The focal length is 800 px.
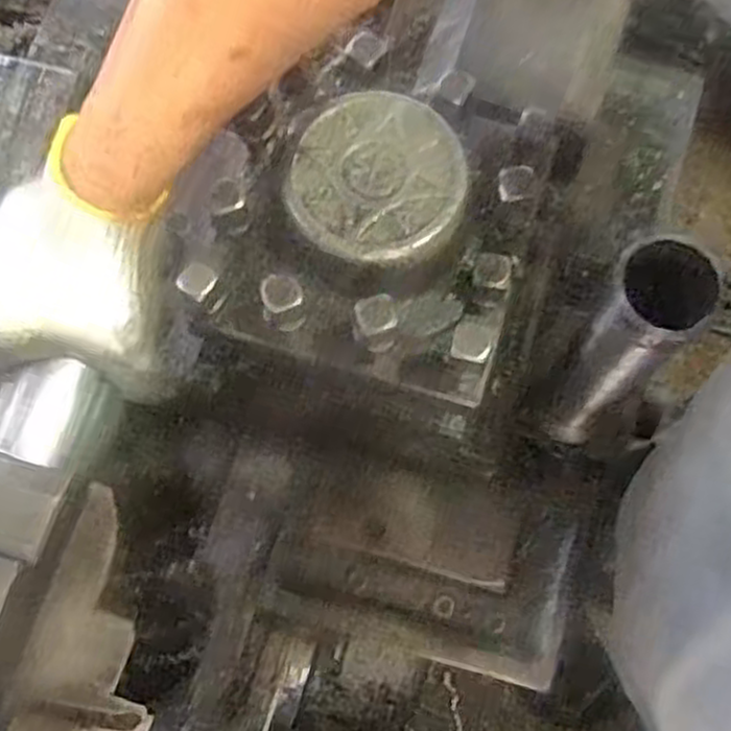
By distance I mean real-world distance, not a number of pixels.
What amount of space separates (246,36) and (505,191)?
0.433 ft

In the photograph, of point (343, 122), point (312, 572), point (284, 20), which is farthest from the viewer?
point (312, 572)

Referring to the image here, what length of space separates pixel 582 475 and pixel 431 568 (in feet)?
0.40

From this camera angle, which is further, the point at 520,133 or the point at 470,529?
the point at 470,529

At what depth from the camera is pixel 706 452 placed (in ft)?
1.16

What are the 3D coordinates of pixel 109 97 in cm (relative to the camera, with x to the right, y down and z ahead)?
(-10.1, -10.4, 33.5)

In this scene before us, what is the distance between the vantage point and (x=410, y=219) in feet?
1.18

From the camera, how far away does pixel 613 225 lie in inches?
23.52

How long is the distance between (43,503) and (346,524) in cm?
21.3

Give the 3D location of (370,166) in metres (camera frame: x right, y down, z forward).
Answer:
(0.003, -0.087, 0.367)

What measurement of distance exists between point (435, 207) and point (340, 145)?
52mm

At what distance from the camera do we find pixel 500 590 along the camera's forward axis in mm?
523

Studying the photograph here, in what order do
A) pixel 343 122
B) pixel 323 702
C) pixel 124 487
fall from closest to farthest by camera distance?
pixel 343 122 < pixel 323 702 < pixel 124 487

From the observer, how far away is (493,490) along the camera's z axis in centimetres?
53.6

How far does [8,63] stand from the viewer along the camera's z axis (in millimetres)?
577

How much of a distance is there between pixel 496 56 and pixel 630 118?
156 mm

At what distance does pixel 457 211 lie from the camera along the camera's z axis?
0.36 metres

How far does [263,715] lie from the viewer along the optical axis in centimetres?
51.5

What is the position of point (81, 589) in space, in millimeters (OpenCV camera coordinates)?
(-144, 114, 403)

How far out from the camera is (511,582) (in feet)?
1.73

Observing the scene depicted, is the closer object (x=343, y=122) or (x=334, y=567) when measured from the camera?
(x=343, y=122)

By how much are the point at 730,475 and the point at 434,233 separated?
16.4 cm

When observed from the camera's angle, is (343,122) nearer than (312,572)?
Yes
